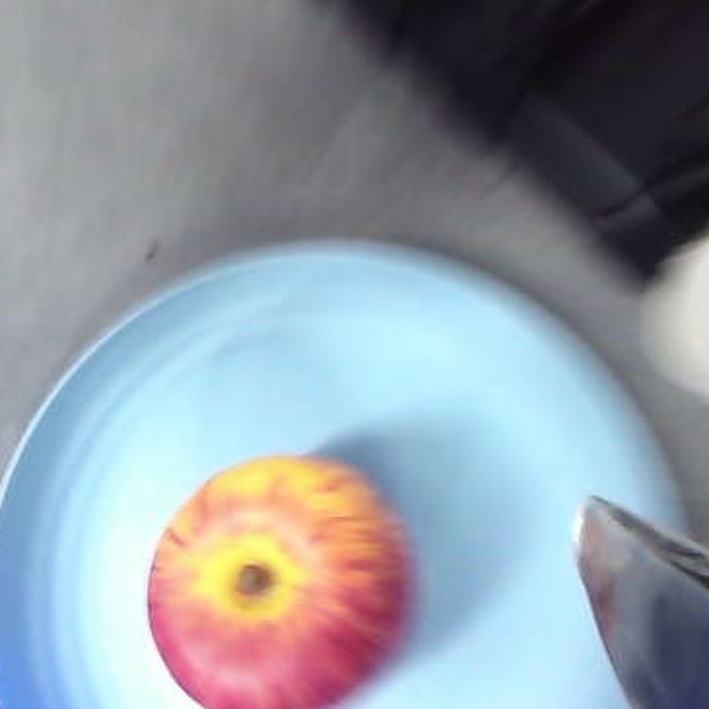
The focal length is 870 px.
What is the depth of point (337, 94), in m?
0.302
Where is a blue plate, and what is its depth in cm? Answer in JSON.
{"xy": [389, 360], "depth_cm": 27.9}
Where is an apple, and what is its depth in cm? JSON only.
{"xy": [280, 579], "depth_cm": 20.8}
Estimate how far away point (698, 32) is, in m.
0.278
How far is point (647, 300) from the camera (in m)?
0.276
